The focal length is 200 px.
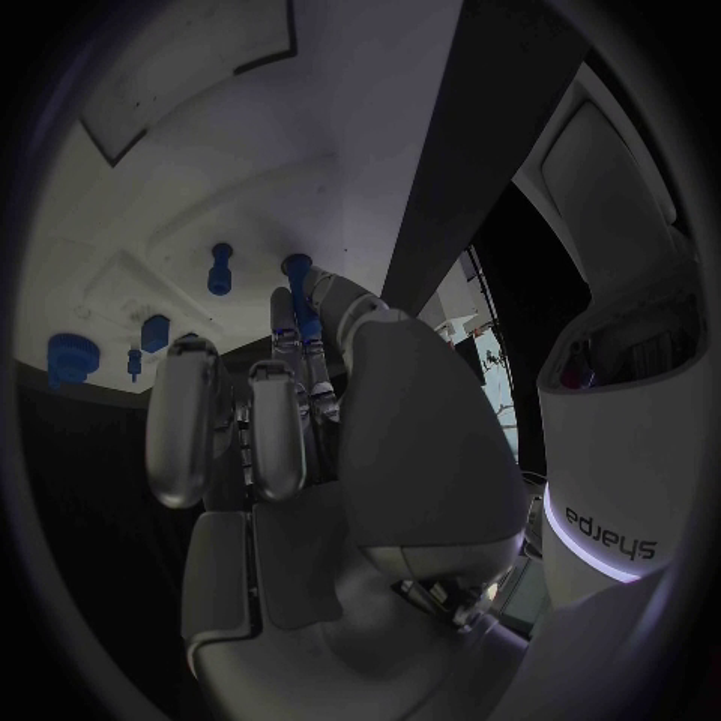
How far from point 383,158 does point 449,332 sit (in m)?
1.72

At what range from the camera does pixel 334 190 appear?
9.3cm

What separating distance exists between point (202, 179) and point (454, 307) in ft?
5.88

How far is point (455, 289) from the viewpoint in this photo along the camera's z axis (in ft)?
5.27

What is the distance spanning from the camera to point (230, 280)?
96mm

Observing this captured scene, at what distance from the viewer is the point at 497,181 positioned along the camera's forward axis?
4.66 inches

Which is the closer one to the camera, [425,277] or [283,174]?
[283,174]

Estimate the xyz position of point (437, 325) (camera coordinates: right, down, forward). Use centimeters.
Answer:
(66.9, -22.6, 155.1)

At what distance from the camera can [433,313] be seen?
1.62m

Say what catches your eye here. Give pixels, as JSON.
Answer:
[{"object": "small blue peg", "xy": [299, 280]}, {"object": "white board", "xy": [227, 135]}]

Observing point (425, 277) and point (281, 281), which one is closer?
point (281, 281)

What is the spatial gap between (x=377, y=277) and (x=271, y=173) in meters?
0.14

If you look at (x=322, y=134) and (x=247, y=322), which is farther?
(x=247, y=322)

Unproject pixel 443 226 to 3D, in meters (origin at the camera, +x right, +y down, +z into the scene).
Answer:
(0.081, -0.098, 0.159)

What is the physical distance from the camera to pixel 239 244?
9.9 cm

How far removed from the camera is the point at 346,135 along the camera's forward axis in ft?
0.24

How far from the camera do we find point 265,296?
156 millimetres

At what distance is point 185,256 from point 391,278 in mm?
192
